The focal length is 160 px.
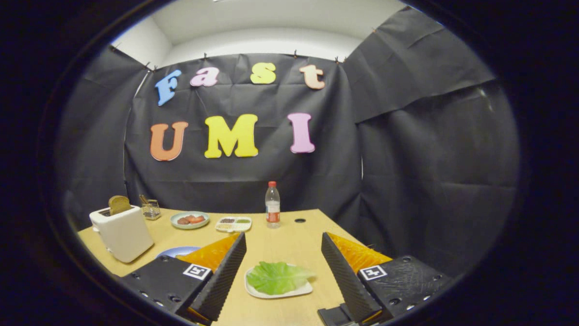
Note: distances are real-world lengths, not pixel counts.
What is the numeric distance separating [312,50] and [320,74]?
1.287ft

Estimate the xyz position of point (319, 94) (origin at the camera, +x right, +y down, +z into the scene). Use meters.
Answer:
(0.227, -0.592, 1.068)

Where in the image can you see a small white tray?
(302,291)

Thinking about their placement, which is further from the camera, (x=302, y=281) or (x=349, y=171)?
(x=349, y=171)

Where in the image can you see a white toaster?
(122, 232)

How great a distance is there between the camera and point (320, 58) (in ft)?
3.588

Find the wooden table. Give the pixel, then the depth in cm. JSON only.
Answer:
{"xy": [286, 239], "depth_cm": 50.9}

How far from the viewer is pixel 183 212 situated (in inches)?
26.79

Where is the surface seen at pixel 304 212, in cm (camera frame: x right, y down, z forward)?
(8.1, 30.8, 80.9)

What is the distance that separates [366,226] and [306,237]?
2.116 feet

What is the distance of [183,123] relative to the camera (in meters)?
0.901

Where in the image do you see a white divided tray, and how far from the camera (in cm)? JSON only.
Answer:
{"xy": [233, 224], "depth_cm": 62.9}

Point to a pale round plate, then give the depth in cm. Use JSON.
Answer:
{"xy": [190, 220], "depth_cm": 59.8}

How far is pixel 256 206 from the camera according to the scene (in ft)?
3.177

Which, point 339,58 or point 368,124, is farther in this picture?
point 339,58

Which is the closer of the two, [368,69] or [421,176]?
[421,176]

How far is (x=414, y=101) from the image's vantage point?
20.28 inches

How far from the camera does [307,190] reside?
3.467 feet

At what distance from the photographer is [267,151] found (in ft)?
3.321

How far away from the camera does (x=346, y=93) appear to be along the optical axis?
1.077 meters

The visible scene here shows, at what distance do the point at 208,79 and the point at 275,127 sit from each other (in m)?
0.730

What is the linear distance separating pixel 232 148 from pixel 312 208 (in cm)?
72.0

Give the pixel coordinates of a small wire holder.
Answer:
(150,208)
